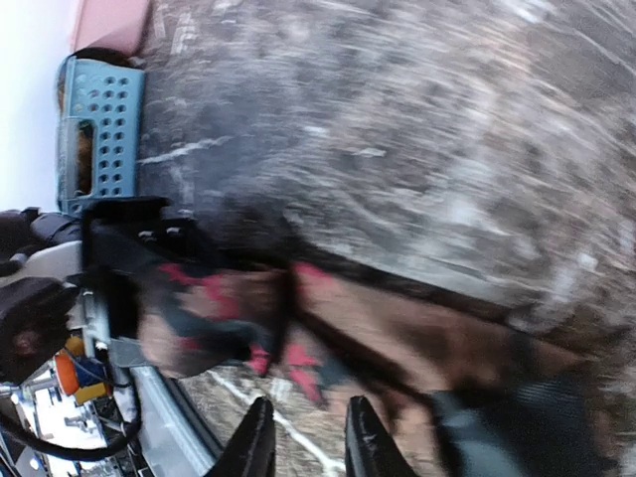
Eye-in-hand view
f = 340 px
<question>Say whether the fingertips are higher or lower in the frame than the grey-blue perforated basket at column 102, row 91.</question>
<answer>Lower.</answer>
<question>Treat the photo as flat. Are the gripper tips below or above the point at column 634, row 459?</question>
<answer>Above.</answer>
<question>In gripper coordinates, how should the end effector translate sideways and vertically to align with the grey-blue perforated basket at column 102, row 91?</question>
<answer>Left by 8 inches, then up by 4 inches.</answer>
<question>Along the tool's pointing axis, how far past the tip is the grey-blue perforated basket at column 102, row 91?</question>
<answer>About 10 inches.</answer>
